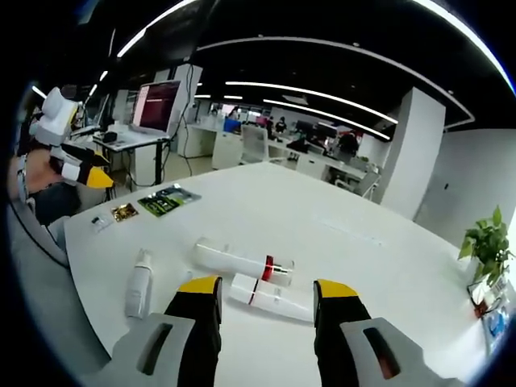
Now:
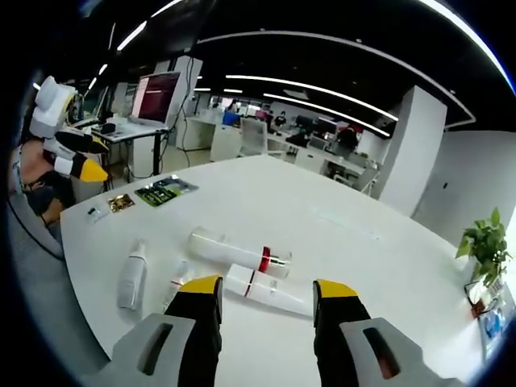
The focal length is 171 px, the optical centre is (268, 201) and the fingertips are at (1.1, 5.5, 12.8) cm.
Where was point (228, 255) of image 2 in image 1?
[232, 264]
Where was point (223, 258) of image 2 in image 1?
[227, 268]
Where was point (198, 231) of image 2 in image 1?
[202, 241]
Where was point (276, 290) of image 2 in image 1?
[280, 298]
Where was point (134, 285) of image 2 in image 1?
[140, 295]
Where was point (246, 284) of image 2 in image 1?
[250, 292]
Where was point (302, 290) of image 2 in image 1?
[305, 297]
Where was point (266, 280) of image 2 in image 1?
[270, 289]
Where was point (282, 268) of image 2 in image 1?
[285, 276]
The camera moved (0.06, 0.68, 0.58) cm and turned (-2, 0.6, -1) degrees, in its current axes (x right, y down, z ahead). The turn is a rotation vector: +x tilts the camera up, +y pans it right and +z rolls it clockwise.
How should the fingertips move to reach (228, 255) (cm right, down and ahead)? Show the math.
In image 1: (232, 264)
Lens distortion: small
Without the rotation = (232, 264) rotated by (2, -0.6, 1) degrees = (230, 257)
Shift in x = 230 - 228 = 2 px, too small to triangulate
Depth ~ 24.4 cm
Right of the camera ~ -6.1 cm
Down from the camera ~ 8.0 cm
From the fingertips = (right, down, depth) - fingertips = (-6.1, 8.0, 24.4) - (1.1, 5.5, 12.8) = (-7.2, 2.5, 11.6) cm
Is that point where the fingertips would close? no
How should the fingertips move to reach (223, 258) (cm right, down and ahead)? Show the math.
In image 1: (227, 268)
Lens distortion: small
Without the rotation = (227, 268) rotated by (2, -0.6, 1) degrees = (225, 261)
Shift in y = 261 - 258 = 3 px, too small to triangulate
Depth ~ 24.5 cm
Right of the camera ~ -6.9 cm
Down from the camera ~ 8.7 cm
From the fingertips = (right, down, depth) - fingertips = (-6.9, 8.7, 24.5) - (1.1, 5.5, 12.8) = (-8.0, 3.2, 11.7) cm
Is that point where the fingertips would close? no
